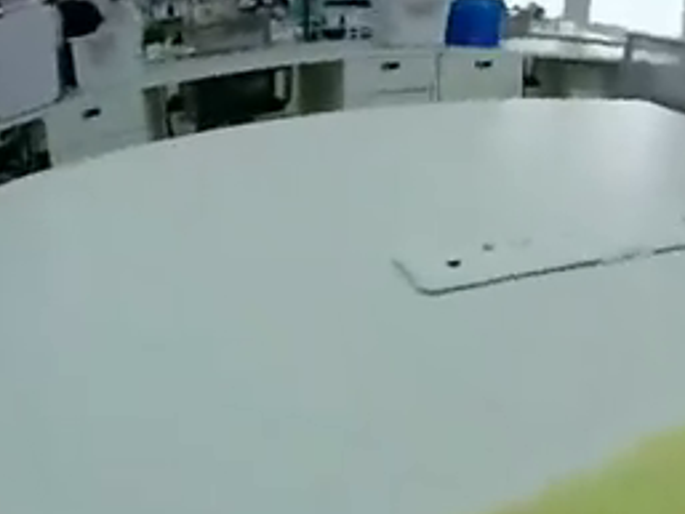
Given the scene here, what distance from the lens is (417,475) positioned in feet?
0.672

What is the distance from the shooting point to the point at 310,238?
0.428 m

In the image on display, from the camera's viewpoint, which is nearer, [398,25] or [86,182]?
[86,182]

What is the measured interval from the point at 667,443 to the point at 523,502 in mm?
71

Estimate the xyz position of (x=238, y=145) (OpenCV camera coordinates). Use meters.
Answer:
(-0.143, -0.150, 0.740)

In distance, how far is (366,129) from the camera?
0.760 m

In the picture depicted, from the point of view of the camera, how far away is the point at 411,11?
2.244m

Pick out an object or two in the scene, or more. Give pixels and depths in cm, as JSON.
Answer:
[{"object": "white table", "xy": [161, 379], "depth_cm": 28.3}]

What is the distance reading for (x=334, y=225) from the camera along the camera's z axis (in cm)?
45.0

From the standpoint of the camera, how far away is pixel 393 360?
0.908 feet

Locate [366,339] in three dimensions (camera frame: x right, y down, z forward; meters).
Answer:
(0.013, 0.043, 0.296)

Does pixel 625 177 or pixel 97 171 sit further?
pixel 97 171

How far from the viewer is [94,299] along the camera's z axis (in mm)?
379

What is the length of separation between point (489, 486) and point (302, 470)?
0.075 metres

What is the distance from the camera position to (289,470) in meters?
0.216

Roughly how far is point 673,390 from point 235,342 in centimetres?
23.0

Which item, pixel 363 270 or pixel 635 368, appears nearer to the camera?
pixel 635 368

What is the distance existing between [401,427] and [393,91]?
7.085 feet
